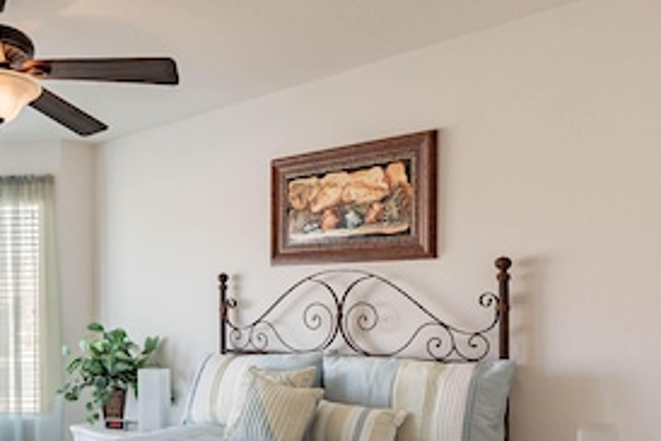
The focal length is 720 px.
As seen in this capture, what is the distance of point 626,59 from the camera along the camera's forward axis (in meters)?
3.18

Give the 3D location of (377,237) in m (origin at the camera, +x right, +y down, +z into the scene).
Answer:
(0.20, 0.10, 3.69)

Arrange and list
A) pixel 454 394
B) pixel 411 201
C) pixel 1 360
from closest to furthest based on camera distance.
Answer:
1. pixel 454 394
2. pixel 411 201
3. pixel 1 360

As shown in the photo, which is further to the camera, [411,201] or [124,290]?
[124,290]

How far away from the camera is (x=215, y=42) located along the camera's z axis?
11.0 feet

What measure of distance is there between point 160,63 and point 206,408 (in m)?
1.96

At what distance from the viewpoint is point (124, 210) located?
488cm

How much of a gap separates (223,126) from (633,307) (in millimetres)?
2390

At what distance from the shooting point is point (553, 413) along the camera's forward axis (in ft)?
10.4

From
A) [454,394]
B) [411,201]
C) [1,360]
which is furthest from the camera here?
[1,360]

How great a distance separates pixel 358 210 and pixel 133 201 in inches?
71.2

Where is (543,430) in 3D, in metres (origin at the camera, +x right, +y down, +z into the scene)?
(0.85, 0.88, 3.17)

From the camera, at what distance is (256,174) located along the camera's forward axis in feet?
13.8

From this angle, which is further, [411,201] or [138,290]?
[138,290]

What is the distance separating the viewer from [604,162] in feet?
10.4

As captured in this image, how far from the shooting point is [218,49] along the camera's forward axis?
135 inches

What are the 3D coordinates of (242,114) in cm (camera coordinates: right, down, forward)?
(-54, -61, 430)

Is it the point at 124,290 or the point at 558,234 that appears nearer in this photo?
the point at 558,234

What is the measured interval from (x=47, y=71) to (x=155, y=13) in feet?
2.35

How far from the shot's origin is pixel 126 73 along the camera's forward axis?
2430 mm

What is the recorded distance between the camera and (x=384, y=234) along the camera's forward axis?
3.67m

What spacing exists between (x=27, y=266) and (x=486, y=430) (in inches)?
128

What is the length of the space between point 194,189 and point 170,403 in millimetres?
1357
